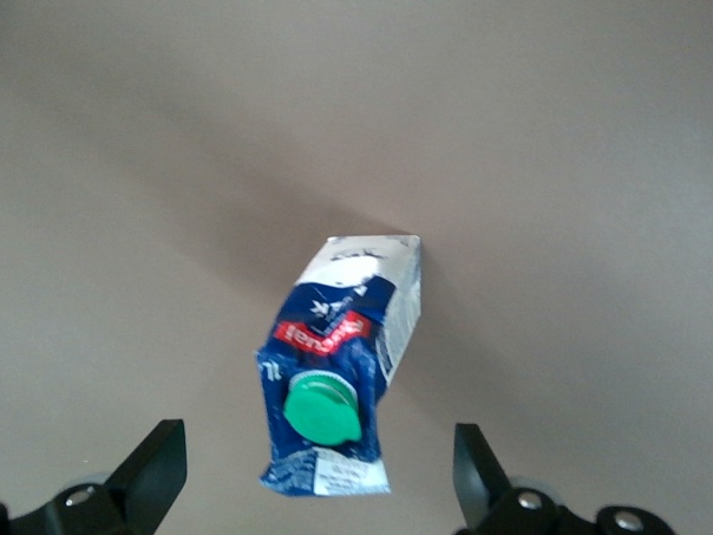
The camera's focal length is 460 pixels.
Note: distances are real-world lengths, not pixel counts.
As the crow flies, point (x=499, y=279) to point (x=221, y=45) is 277 mm.
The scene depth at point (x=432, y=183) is 345 mm.
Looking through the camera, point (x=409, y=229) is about 361 mm away.
